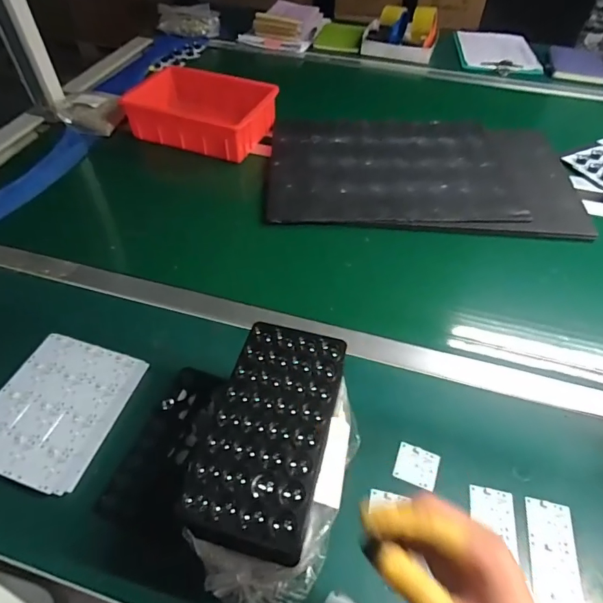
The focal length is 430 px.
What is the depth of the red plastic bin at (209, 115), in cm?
96.3
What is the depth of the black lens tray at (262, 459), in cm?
38.1
